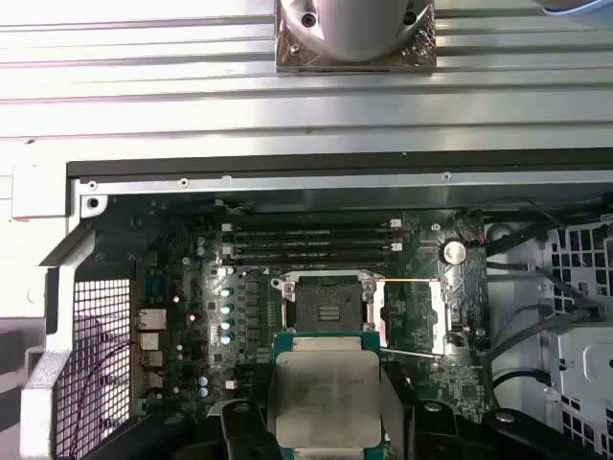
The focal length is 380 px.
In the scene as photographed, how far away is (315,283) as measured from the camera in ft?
1.12

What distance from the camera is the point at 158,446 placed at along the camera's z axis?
92mm

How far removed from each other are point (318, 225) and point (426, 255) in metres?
0.10

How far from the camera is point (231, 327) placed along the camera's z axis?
1.110 feet

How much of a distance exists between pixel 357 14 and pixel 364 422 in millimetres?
308

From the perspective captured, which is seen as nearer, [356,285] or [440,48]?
[356,285]

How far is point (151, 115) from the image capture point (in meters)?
0.38

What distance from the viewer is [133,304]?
1.027 feet

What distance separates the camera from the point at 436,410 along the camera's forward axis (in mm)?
111

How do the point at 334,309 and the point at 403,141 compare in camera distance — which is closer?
the point at 334,309

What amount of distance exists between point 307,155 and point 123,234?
0.14 m

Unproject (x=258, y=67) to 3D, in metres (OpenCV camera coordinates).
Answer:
(-0.047, -0.170, 0.386)

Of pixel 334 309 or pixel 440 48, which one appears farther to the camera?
pixel 440 48

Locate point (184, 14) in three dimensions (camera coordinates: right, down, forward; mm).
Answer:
(-124, -227, 390)

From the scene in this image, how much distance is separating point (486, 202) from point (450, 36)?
0.18m

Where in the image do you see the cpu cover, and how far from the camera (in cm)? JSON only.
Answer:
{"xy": [412, 310], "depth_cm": 33.9}

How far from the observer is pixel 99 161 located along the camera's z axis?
0.665 ft

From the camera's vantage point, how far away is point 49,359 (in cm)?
20.6
